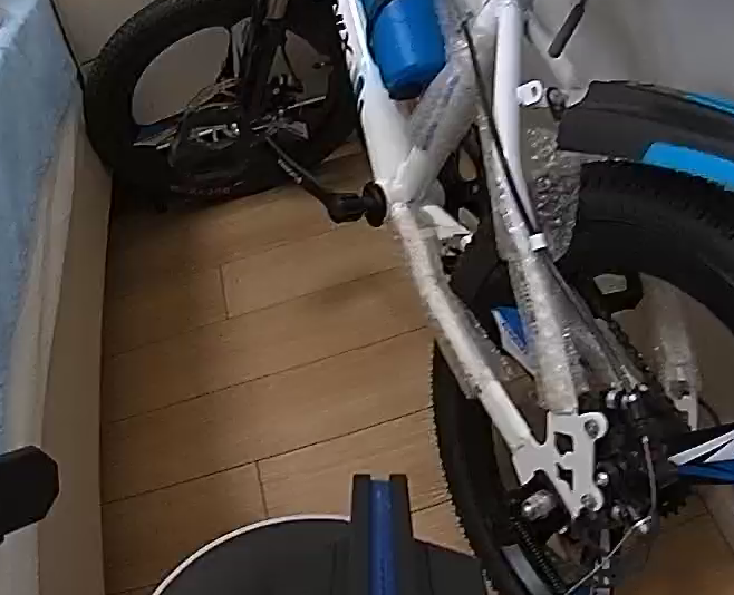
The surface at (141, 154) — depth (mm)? Approximately 1010 millimetres.
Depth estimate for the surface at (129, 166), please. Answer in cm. Around 101.7 centimetres.
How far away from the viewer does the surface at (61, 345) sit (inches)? About 25.1 inches.
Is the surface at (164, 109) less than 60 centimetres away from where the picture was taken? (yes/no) No.
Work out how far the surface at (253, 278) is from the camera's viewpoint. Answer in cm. Depth: 100.7 centimetres.
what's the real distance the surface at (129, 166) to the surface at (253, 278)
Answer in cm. It comes to 26.9 centimetres.
